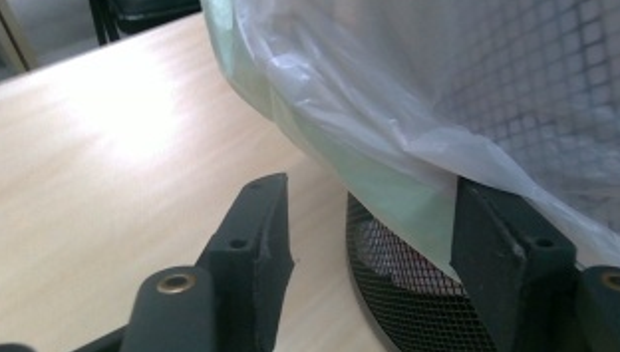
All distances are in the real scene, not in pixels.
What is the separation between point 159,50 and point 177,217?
18.0 centimetres

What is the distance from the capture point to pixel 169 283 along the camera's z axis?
0.071m

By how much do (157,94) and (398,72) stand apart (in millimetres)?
277

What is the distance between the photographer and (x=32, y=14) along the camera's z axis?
60.04 inches

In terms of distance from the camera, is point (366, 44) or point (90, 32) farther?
point (90, 32)

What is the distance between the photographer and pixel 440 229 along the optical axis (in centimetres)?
10.9

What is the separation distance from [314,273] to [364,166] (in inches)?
5.80

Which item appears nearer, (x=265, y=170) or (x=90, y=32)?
(x=265, y=170)

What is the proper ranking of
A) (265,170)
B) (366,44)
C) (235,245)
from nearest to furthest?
(235,245) → (366,44) → (265,170)

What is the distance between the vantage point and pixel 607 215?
84 mm

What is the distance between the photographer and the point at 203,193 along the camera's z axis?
10.84 inches

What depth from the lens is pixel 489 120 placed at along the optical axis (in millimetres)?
91

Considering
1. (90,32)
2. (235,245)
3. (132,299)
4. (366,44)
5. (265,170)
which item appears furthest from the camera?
(90,32)

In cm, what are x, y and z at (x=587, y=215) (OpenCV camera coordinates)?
(5.8, 0.8, 8.6)

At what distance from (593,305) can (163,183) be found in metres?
0.257

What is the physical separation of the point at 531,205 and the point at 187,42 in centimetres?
35.8

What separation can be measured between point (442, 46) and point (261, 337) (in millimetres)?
71

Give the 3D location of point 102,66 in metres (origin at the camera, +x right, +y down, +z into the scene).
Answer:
(-0.167, -0.088, 0.356)

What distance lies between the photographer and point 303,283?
0.238 metres

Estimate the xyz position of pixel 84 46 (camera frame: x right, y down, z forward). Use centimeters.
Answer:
(-75.5, -43.4, 148.8)

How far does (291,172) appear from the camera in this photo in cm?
29.2

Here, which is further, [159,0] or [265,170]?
[159,0]

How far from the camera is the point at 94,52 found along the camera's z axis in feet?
1.208
